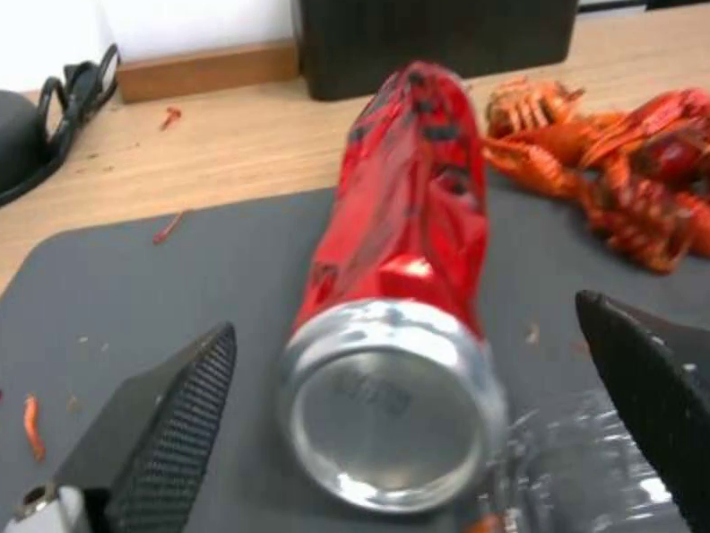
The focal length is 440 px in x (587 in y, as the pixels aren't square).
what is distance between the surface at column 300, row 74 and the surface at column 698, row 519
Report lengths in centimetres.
Roughly 36.9 cm in a straight line.
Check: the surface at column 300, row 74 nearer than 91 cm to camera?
yes
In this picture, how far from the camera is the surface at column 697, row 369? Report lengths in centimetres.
The depth is 8.1 cm.
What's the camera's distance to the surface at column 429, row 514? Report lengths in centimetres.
Roughly 12.1 cm from the viewpoint.
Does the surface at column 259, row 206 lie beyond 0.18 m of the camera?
yes
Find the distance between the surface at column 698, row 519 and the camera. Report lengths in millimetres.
78 mm, roughly.
